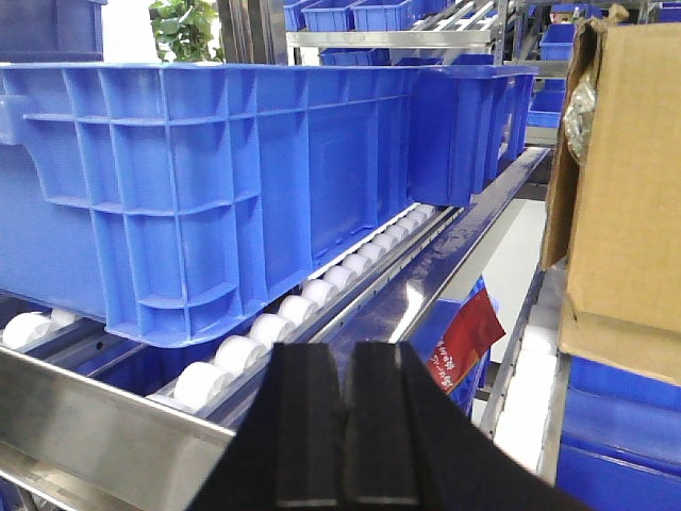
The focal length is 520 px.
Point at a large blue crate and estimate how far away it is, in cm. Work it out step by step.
Position in the image: (187, 191)
Endpoints: (206, 340), (208, 66)
Apparent size = √((208 - 206)² + (340 - 66)²) = 274 px
Actual size ≈ 15.9 cm
Depth = focal length · actual size / apparent size = 520 · 15.9 / 274 = 30.2 cm
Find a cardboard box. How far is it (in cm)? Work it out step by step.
Position in the image: (613, 220)
Endpoints: (611, 29), (611, 364)
Apparent size = 364 - 29 = 335 px
Actual size ≈ 19.3 cm
Depth = focal length · actual size / apparent size = 520 · 19.3 / 335 = 30.0 cm
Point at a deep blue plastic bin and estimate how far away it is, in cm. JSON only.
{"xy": [40, 31], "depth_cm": 120.1}
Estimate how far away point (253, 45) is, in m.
0.914
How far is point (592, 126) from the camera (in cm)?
29.3
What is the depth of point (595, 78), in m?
0.293
